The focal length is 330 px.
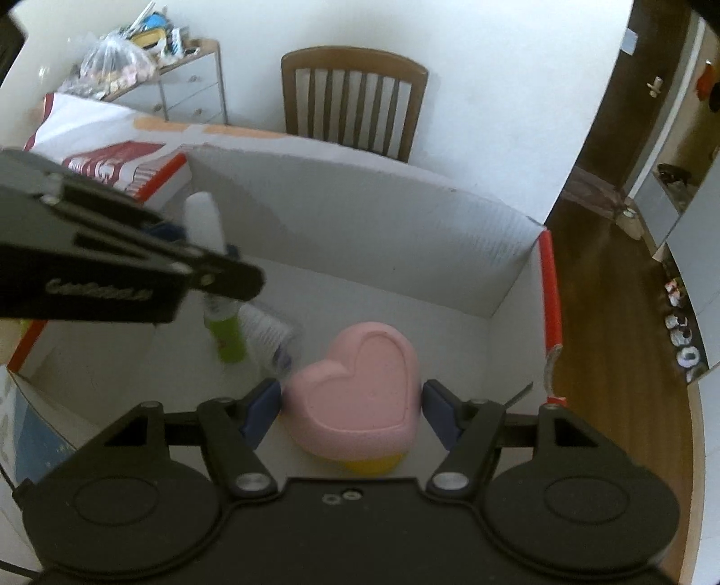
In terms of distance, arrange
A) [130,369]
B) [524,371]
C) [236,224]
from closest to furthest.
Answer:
[524,371]
[130,369]
[236,224]

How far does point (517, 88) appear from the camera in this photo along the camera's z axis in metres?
0.75

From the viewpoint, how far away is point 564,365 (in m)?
1.12

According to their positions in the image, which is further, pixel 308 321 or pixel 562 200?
pixel 562 200

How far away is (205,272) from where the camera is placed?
126 mm

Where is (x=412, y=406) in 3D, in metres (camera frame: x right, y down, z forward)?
(0.024, 0.040, 0.129)

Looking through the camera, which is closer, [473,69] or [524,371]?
[524,371]

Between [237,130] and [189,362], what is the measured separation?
0.40m

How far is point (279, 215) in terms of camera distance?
25.5 centimetres

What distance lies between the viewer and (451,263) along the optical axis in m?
0.24

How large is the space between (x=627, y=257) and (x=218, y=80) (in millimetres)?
2396

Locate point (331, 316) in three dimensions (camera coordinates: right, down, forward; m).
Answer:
(-0.017, 0.007, 0.269)

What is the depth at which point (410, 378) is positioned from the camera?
0.13 meters

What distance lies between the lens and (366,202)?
22.7 cm

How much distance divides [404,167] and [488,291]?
0.24m

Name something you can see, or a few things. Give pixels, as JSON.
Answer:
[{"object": "yellow container", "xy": [373, 465]}]

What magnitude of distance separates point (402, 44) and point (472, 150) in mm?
416

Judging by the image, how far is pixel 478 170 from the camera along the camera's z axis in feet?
3.34
